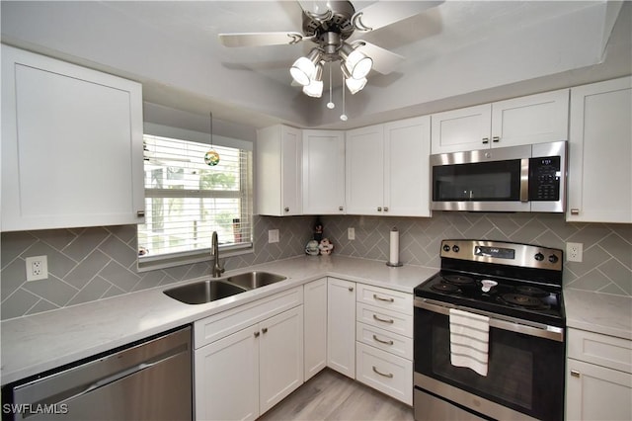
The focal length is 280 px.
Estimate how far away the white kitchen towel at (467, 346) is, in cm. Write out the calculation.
Endpoints: (449, 309), (486, 375)
Real size ≈ 44.3 cm
Apparent size = √((486 − 449)² + (375 − 309)²) = 76 px
Distance = focal length × real size ÷ apparent size = 280 × 44.3 ÷ 76 = 163.2 cm
